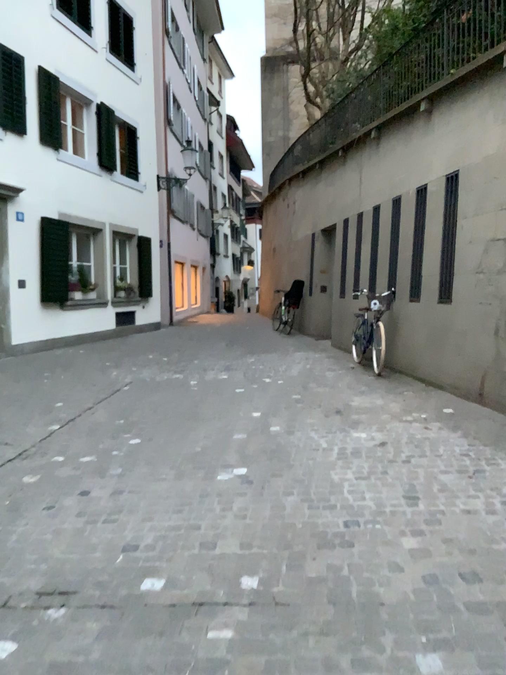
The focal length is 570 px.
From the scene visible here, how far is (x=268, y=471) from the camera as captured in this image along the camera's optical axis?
402 cm

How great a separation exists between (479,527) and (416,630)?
1.03 meters

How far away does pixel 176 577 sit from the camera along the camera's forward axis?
2588mm

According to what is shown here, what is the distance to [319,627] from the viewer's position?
2172 millimetres

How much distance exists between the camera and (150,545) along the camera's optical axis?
2926mm

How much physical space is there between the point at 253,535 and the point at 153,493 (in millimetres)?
946

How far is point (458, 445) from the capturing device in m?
4.44

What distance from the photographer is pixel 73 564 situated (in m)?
2.77

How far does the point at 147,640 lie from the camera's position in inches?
83.7

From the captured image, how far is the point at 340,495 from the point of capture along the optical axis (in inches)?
138

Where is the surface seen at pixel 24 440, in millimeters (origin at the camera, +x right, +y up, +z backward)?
(-2004, -967, -4980)

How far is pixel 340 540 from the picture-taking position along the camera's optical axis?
2891 millimetres

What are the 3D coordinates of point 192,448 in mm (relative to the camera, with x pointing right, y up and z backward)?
(-490, -973, -4672)

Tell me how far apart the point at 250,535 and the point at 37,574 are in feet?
3.48

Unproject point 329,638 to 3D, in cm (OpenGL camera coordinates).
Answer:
(29, -114, -211)
